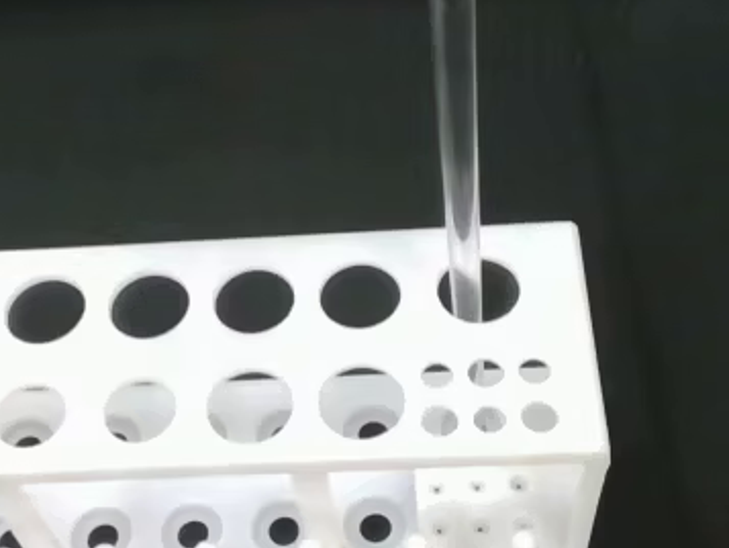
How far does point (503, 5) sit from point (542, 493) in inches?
8.77

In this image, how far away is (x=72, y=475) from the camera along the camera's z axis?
1.015ft

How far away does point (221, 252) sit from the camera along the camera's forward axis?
0.344m

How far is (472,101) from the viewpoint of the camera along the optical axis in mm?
250

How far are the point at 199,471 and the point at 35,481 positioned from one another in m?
0.042

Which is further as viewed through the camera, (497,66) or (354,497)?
(497,66)

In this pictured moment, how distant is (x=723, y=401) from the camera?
1.332 ft

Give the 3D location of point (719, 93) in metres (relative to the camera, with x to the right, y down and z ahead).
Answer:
(0.133, -0.068, 0.479)

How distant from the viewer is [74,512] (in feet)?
1.285

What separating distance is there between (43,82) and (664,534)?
0.962 ft

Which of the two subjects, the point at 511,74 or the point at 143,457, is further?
the point at 511,74

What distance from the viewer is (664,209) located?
0.450 meters

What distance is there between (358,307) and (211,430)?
6.7 cm

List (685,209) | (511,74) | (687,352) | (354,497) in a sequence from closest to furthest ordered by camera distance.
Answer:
(354,497)
(687,352)
(685,209)
(511,74)

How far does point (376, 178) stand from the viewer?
1.521ft

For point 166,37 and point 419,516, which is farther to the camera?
point 166,37

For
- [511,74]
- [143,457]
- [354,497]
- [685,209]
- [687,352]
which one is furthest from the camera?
[511,74]

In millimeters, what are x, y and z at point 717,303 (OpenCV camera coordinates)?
(119, 10, 427)

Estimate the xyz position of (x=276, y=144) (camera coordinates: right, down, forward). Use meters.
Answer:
(-0.033, -0.050, 0.475)

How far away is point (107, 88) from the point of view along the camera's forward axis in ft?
1.623

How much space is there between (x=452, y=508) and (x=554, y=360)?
76mm

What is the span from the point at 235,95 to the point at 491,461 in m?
0.232

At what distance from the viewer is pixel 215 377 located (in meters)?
0.320
